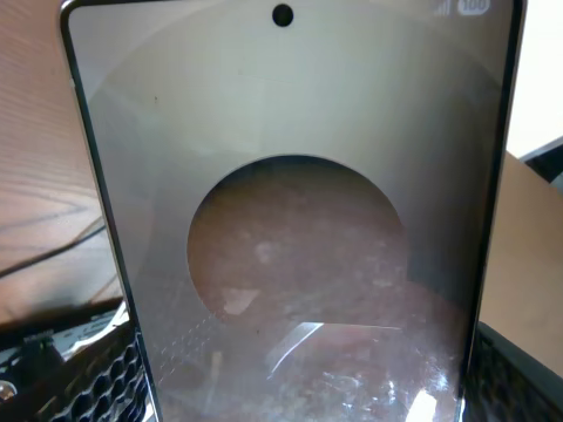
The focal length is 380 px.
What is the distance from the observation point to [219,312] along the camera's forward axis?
89 millimetres

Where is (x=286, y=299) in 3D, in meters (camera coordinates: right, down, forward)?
(0.001, 0.020, 0.088)

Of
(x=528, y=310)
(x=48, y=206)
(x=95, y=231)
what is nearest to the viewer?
(x=48, y=206)

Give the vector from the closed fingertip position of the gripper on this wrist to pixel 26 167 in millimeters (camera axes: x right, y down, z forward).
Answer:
(-210, -70, 220)

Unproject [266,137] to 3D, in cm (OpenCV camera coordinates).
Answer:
(-0.3, -1.4, 7.3)

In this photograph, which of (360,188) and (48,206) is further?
(48,206)

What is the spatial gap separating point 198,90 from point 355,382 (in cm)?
7.8

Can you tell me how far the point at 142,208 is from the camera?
80mm

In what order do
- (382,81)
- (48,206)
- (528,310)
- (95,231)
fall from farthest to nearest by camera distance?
(528,310), (95,231), (48,206), (382,81)

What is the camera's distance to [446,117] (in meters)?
0.070

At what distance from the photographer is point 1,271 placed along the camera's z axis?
39.1 centimetres

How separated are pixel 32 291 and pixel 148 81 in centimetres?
48.8

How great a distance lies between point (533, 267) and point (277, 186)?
93.3cm

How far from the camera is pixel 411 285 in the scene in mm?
84

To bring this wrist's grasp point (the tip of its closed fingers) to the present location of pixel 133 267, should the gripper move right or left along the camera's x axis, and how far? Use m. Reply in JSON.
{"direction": "left", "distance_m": 0.036}

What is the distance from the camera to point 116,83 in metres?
0.070

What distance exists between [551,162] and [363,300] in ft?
3.233

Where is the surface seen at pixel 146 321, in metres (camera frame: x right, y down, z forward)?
(-0.032, 0.026, 0.091)

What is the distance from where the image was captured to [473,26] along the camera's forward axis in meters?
0.064

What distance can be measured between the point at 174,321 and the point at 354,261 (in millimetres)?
45

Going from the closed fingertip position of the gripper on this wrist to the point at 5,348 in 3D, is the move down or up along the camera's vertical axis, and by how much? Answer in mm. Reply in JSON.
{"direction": "down", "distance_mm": 130}

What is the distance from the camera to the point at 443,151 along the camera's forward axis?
0.072m

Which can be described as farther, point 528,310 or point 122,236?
point 528,310

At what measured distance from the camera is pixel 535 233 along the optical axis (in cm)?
82.0

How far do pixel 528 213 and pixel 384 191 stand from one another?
92.2 centimetres

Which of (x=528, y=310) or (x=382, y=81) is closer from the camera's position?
(x=382, y=81)

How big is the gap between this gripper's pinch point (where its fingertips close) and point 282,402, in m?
0.017
